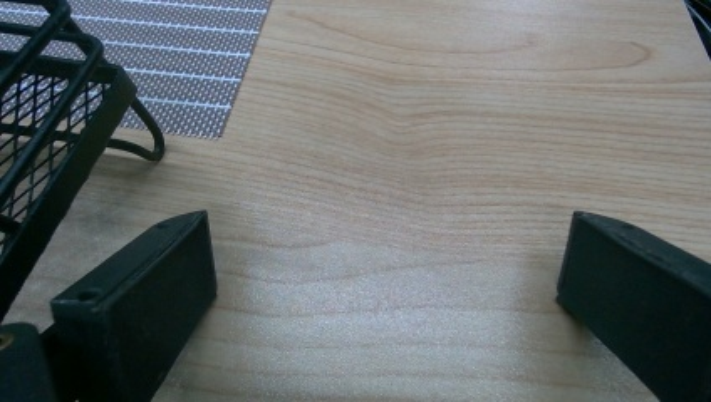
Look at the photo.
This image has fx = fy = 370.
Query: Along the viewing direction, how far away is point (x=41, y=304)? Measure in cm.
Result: roughly 9.4 cm
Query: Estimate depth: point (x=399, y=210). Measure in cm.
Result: roughly 10.8 cm
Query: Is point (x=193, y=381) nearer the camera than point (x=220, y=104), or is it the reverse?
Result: point (x=193, y=381)
